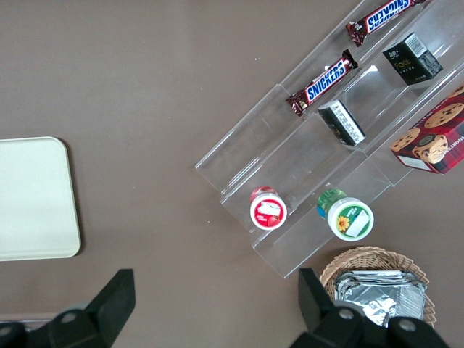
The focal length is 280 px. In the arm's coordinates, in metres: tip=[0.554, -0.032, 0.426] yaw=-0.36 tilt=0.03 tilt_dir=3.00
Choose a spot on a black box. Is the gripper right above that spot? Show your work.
Black box: at (413, 58)
Spot straight below the gripper: (238, 171)
Gap right in the image ≈ 0.265 m
Gap up in the image ≈ 0.183 m
Image right, in the arm's axes = (cos(yaw), sin(yaw)) = (cos(-0.36), sin(-0.36)) = (0.936, -0.352)
Image up, in the arm's axes = (-sin(yaw), cos(yaw)) = (0.352, 0.936)
Move = gap right · image right + gap up · image up = 0.265 · (0.936, -0.352) + 0.183 · (0.352, 0.936) = (0.312, 0.078) m
Target = tip + move = (0.554, -0.032) + (0.312, 0.078) = (0.866, 0.046) m
Length of the move = √(0.312² + 0.078²) = 0.322 m
Lined up (within 0.02 m)? 0.322 ≥ 0.02, so no
